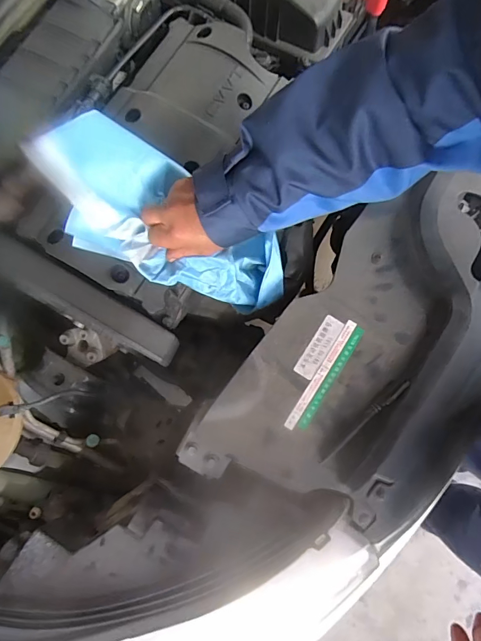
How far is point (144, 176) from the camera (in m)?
0.452
